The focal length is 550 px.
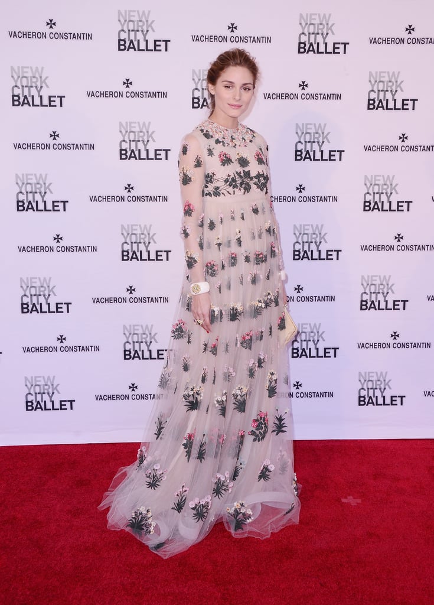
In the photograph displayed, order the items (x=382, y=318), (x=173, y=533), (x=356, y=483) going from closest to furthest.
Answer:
(x=173, y=533)
(x=356, y=483)
(x=382, y=318)

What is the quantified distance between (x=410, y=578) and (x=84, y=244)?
8.08ft

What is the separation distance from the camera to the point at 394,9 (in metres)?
3.21

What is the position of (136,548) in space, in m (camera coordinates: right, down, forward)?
(-0.36, 1.09, 2.41)

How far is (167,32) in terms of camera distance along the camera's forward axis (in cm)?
316

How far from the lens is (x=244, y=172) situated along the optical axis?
243 centimetres

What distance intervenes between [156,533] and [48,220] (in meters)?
1.92

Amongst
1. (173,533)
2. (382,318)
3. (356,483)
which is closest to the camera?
(173,533)

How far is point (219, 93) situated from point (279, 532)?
2.02 m

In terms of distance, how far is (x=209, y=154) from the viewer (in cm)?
237

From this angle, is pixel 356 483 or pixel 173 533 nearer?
pixel 173 533

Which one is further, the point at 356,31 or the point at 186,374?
the point at 356,31

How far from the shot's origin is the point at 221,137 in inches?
95.5

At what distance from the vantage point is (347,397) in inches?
144

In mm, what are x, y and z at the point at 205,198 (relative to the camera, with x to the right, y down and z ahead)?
(-49, -460, 2404)

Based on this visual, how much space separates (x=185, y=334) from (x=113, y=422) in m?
1.33

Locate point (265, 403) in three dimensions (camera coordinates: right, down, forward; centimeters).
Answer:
(23, 49, 264)

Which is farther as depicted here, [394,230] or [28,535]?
[394,230]

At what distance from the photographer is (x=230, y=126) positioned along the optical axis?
2477mm

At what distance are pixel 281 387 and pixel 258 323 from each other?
1.31 ft

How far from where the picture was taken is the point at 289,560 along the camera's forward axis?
234 centimetres

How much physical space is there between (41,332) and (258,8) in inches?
92.2

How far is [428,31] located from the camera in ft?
10.6
